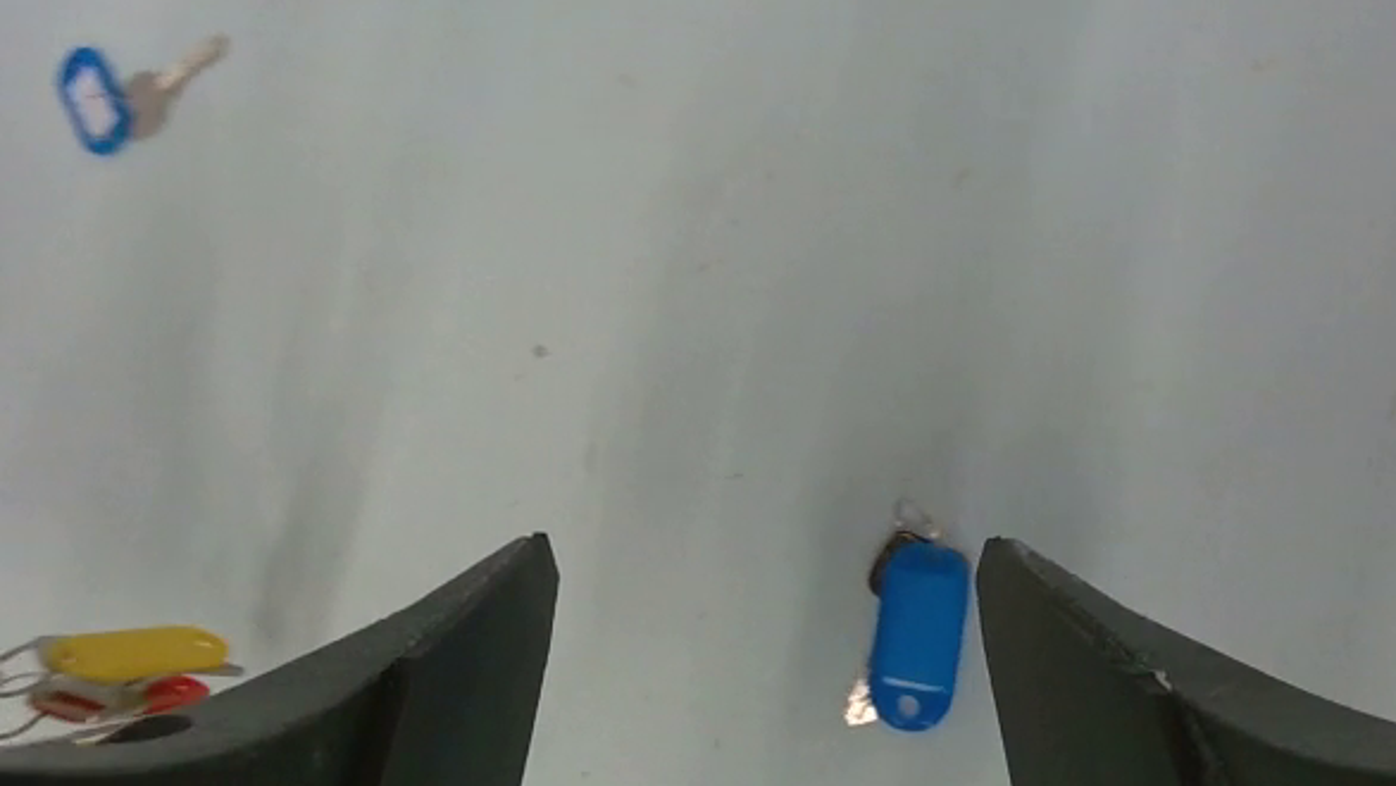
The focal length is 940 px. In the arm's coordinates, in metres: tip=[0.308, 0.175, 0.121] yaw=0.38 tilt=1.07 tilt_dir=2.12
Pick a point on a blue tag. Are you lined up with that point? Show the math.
Blue tag: pixel (91, 96)
Spot straight below the gripper: (886, 573)
Gap right in the image ≈ -0.295 m
Gap up in the image ≈ 0.181 m
Image right, in the arm's axes = (cos(yaw), sin(yaw)) = (cos(0.38), sin(0.38)) = (0.929, 0.371)
Image up, in the arm's axes = (-sin(yaw), cos(yaw)) = (-0.371, 0.929)
Move = gap right * image right + gap up * image up = -0.295 * (0.929, 0.371) + 0.181 * (-0.371, 0.929) = (-0.341, 0.059) m
Target = tip + move = (0.308, 0.175) + (-0.341, 0.059) = (-0.033, 0.234) m
Length of the move = sqrt((-0.341)^2 + 0.059^2) = 0.346 m
Lined up (within 0.02 m)? 0.346 >= 0.02, so no
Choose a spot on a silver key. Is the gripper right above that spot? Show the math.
Silver key: pixel (151, 89)
Spot straight below the gripper: (886, 573)
Gap right in the image ≈ -0.269 m
Gap up in the image ≈ 0.182 m
Image right, in the arm's axes = (cos(yaw), sin(yaw)) = (cos(0.38), sin(0.38)) = (0.929, 0.371)
Image up, in the arm's axes = (-sin(yaw), cos(yaw)) = (-0.371, 0.929)
Move = gap right * image right + gap up * image up = -0.269 * (0.929, 0.371) + 0.182 * (-0.371, 0.929) = (-0.317, 0.069) m
Target = tip + move = (0.308, 0.175) + (-0.317, 0.069) = (-0.009, 0.244) m
Length of the move = sqrt((-0.317)^2 + 0.069^2) = 0.324 m
Lined up (within 0.02 m)? 0.324 >= 0.02, so no
